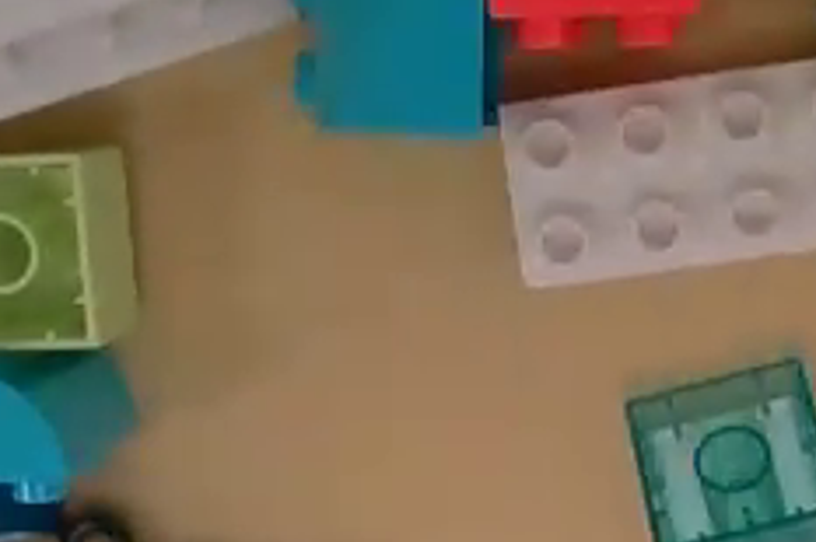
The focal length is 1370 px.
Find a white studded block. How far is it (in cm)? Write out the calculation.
Position in the image: (726, 166)
Opposite edges: (686, 81), (712, 264)
Span in the image = sqrt((712 - 686)**2 + (264 - 81)**2) = 185 px
Physical span ~ 3.1 cm
Distance = focal length * physical span / span in the image = 1370 * 3.1 / 185 = 23.0 cm
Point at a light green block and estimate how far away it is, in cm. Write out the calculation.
Position in the image: (12, 243)
Opposite edges: (9, 159), (19, 348)
Span in the image = sqrt((19 - 9)**2 + (348 - 159)**2) = 189 px
Physical span ~ 3.1 cm
Distance = focal length * physical span / span in the image = 1370 * 3.1 / 189 = 22.5 cm
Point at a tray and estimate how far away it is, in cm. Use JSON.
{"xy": [376, 477], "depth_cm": 24.8}
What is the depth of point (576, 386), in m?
0.245
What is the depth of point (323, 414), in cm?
24.7
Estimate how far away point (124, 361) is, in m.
0.247
